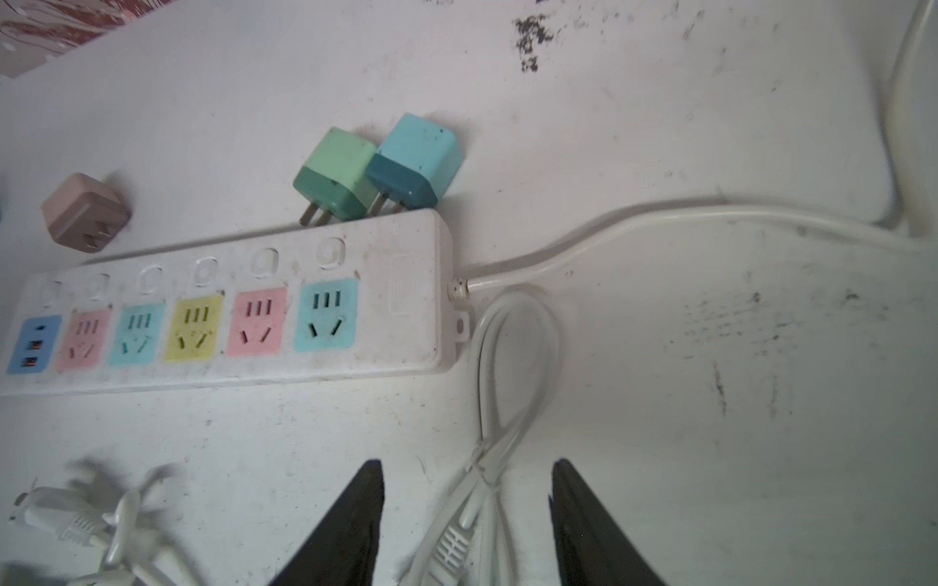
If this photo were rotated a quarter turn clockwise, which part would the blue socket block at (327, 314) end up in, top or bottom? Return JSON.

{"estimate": "top"}

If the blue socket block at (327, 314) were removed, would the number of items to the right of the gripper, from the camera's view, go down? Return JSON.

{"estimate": "no"}

